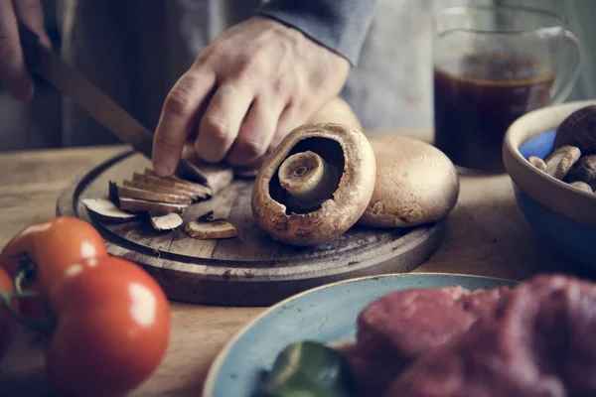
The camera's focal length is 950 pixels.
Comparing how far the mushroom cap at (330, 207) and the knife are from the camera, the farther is the knife.
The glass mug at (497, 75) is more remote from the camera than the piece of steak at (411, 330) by two hundred forty millimetres.
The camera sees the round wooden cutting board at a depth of five hundred eighty-four millimetres.
